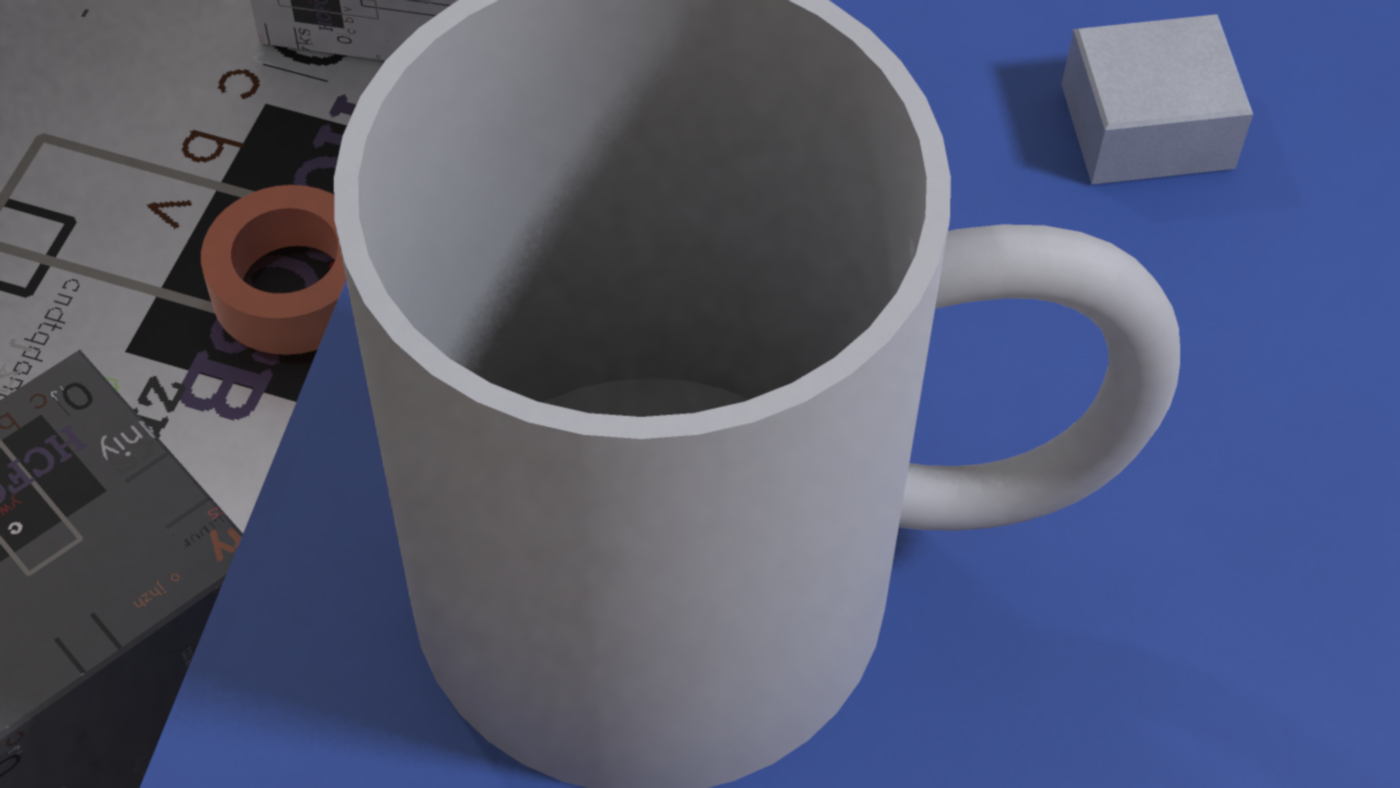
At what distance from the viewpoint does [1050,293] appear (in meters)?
0.301

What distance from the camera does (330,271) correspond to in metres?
0.688

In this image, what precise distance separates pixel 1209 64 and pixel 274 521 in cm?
18.3

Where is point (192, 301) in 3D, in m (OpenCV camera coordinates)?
(-0.155, -0.028, 0.705)

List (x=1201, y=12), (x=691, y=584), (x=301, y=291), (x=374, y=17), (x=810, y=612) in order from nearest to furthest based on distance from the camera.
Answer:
(x=691, y=584), (x=810, y=612), (x=1201, y=12), (x=301, y=291), (x=374, y=17)

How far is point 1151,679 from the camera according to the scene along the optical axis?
0.364 m

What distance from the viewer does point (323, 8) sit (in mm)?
741

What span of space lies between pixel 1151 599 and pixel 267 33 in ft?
1.527

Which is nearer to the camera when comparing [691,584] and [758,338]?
[691,584]

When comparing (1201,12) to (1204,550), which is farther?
(1201,12)

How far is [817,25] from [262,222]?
0.425 meters

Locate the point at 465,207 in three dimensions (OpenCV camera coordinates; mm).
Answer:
(-34, -27, 331)

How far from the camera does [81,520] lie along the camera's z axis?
41.9 centimetres

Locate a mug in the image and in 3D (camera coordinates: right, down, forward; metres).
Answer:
(673,289), at (-0.004, -0.017, 0.368)

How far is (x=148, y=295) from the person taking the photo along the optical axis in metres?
0.706

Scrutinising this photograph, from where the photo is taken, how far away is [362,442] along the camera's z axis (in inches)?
15.23

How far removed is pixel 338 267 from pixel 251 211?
0.035 metres

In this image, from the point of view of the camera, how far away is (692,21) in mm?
315
